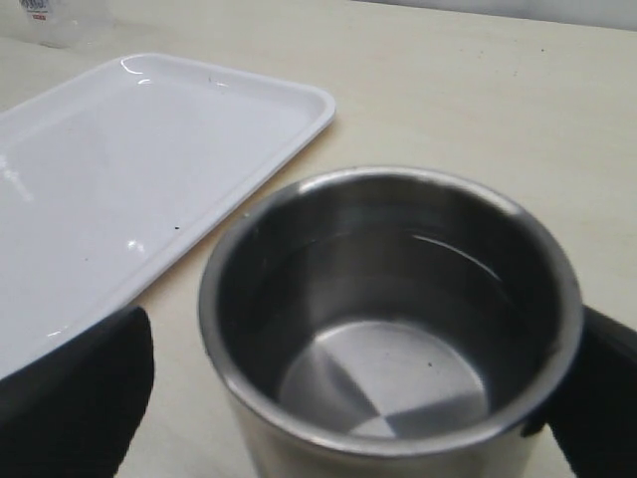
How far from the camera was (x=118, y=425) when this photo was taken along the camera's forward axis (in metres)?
0.105

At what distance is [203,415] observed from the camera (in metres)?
0.165

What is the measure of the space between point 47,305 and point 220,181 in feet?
0.331

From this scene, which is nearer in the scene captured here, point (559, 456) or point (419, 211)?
point (419, 211)

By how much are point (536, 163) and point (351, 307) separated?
16.5cm

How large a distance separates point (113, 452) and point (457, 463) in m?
0.070

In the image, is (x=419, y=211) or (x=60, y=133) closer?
(x=419, y=211)

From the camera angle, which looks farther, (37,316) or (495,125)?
(495,125)

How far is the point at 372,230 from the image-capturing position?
0.125 m

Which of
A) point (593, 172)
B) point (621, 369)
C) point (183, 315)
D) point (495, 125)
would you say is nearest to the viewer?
point (621, 369)

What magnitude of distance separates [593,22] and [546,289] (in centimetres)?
38.7

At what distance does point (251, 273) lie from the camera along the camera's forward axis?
4.45 inches

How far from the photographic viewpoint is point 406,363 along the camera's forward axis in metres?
0.134

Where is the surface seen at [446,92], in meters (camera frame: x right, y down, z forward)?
(0.085, -0.083, 0.323)

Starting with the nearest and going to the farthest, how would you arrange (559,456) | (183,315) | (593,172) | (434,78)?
(559,456) < (183,315) < (593,172) < (434,78)

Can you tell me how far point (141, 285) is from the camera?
199 millimetres

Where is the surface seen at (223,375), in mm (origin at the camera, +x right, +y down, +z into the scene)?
(-16, 26, 81)

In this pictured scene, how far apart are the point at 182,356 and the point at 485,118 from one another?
8.57 inches

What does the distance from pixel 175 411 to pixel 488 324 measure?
0.109 metres

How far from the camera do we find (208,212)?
0.754ft

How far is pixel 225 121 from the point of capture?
312 mm

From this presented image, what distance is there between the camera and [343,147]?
0.282 m

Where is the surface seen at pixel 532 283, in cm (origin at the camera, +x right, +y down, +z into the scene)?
(4.2, 1.3, 9.7)
